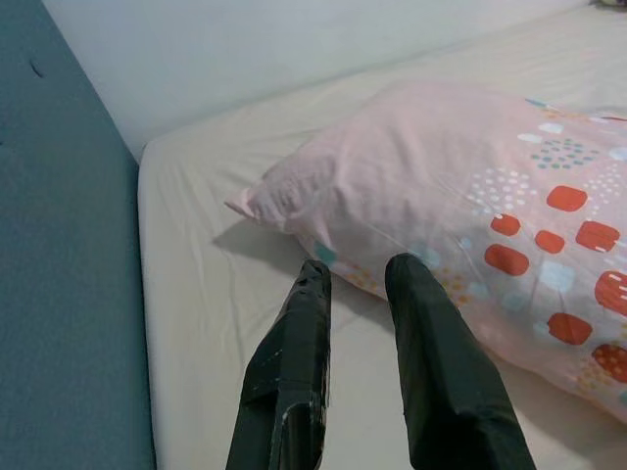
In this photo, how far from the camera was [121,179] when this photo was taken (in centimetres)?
74.9

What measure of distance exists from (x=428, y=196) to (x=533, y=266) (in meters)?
0.125

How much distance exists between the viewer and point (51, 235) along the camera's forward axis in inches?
16.86

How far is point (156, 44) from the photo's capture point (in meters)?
0.811

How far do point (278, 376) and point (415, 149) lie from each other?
44.1cm

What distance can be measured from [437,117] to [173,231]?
46.0 centimetres

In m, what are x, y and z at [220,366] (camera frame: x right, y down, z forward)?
(-0.120, 0.168, 0.505)

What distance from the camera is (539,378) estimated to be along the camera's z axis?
0.421m

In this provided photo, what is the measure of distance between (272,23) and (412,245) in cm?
65.8

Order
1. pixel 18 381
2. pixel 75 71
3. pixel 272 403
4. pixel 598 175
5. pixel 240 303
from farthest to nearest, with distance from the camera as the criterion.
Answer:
pixel 75 71 → pixel 240 303 → pixel 598 175 → pixel 18 381 → pixel 272 403

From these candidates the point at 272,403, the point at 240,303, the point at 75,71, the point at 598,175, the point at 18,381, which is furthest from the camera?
the point at 75,71

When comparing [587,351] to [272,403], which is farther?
[587,351]

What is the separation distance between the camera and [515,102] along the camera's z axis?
19.63 inches

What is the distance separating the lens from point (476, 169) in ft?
1.393

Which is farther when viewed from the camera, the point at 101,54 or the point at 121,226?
the point at 101,54

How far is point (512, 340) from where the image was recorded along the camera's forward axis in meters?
0.381

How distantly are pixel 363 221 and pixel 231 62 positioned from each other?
1.959ft

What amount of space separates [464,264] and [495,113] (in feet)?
0.686

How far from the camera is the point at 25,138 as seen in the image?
45.2 centimetres

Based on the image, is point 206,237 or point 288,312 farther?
point 206,237

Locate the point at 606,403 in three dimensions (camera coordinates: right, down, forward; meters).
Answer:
(0.251, 0.147, 0.344)

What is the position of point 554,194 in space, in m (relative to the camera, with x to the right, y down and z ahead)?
(0.229, -0.038, 0.383)

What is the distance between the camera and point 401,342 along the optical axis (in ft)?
0.273
